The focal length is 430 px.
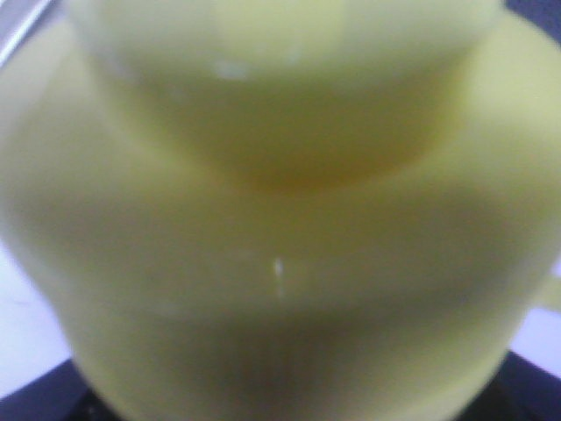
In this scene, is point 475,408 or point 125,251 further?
point 125,251

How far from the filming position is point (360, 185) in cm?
18.9

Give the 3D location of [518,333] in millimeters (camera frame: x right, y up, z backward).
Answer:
(143, -79, -259)

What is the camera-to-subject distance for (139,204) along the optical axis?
0.544ft

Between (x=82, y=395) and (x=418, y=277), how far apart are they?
0.375 ft

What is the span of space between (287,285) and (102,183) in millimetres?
82

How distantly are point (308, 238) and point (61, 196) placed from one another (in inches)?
3.66

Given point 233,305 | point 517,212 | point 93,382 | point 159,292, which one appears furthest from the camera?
point 517,212

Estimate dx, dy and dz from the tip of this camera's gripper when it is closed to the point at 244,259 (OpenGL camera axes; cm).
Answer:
(-1.5, 1.1, -3.7)

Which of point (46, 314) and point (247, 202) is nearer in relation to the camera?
point (247, 202)

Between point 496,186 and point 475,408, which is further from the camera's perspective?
point 496,186

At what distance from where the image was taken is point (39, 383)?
0.210ft

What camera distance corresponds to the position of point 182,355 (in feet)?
0.263

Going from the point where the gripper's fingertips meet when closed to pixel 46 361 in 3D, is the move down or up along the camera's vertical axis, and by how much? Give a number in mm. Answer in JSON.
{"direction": "down", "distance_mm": 54}

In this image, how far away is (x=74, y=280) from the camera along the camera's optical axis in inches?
5.68

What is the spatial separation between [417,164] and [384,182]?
18 mm

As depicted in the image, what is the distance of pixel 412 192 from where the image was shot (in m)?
0.180

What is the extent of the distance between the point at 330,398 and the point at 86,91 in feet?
0.502

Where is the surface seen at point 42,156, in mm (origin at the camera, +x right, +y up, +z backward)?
(-87, 16, -162)

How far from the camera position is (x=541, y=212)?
6.62 inches

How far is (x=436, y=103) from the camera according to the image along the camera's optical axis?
257 millimetres

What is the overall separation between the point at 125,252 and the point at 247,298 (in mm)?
47

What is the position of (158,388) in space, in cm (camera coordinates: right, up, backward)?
(-1.9, -3.0, -7.0)

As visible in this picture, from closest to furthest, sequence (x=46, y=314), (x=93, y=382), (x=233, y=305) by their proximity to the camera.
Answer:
(x=93, y=382)
(x=233, y=305)
(x=46, y=314)

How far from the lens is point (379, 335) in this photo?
8.5cm

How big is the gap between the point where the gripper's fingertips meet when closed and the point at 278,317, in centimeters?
0.5

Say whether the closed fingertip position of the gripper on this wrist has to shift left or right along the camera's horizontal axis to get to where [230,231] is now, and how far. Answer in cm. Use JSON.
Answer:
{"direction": "left", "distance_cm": 2.1}
